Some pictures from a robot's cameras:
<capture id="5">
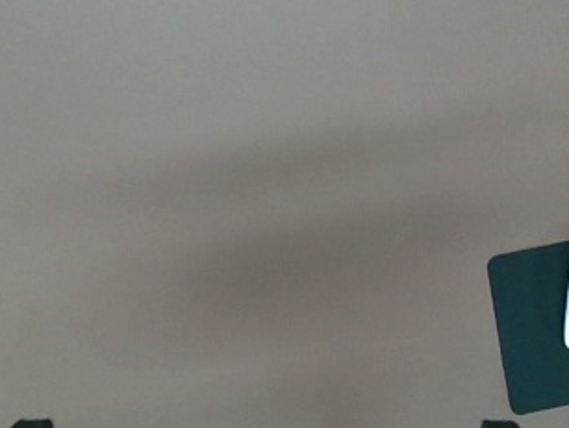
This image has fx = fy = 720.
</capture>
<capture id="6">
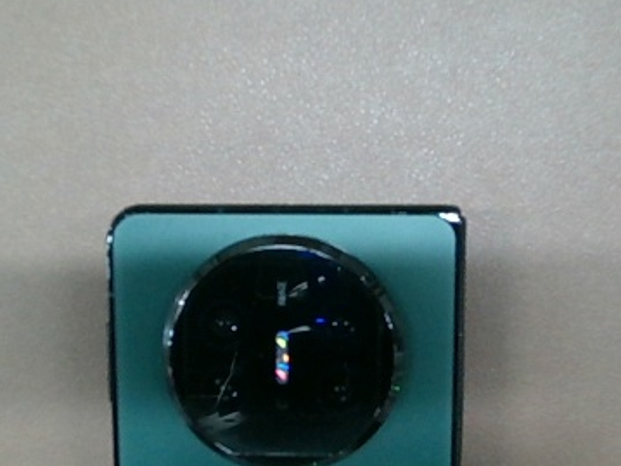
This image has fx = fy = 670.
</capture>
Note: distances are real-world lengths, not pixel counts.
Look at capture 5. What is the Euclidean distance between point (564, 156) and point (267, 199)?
about 0.253m

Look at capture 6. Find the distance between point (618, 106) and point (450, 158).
about 0.036m

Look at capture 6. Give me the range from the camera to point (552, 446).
about 0.141m

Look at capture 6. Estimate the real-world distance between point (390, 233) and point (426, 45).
about 0.041m

